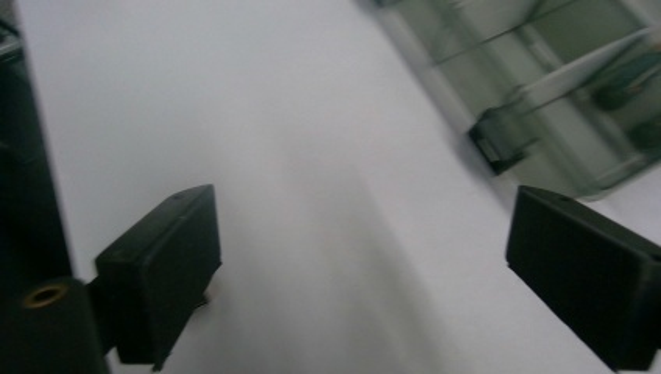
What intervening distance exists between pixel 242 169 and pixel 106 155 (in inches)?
2.90

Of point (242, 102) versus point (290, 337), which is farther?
point (242, 102)

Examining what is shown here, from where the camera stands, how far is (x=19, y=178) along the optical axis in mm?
237

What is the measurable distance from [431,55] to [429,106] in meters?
0.030

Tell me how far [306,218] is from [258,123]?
5.8cm

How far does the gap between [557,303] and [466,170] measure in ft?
0.355

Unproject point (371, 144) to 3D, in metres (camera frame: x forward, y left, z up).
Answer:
(0.178, -0.022, 0.022)

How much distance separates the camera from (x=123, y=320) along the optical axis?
62 mm

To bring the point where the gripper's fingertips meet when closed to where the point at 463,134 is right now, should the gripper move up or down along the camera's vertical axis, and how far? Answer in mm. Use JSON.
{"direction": "up", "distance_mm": 34}

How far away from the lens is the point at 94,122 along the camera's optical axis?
0.603 ft

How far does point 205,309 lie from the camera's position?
15.5 cm

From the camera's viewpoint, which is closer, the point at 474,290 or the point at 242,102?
the point at 474,290

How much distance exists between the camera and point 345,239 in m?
0.163

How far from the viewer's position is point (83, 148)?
0.589ft

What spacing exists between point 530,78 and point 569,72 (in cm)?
4.2

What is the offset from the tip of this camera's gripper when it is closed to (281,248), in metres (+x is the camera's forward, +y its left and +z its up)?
(0.050, 0.032, -0.023)

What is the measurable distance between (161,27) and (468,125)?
187 millimetres

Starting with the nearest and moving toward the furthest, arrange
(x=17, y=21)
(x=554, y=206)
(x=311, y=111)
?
(x=554, y=206)
(x=311, y=111)
(x=17, y=21)

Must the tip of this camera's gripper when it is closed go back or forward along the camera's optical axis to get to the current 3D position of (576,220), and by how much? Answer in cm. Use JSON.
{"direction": "back", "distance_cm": 4.5}

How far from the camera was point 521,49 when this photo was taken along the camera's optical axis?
19.1cm

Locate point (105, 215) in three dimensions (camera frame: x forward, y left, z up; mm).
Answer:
(169, 113, -15)

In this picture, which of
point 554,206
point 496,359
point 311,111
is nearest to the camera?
point 554,206

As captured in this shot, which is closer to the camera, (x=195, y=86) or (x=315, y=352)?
(x=315, y=352)

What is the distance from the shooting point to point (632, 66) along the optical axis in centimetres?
15.4

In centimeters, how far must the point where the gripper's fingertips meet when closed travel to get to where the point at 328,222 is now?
5.6

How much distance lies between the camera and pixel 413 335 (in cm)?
15.0

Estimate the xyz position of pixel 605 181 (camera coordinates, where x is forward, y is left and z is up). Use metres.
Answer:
(0.168, -0.138, 0.003)
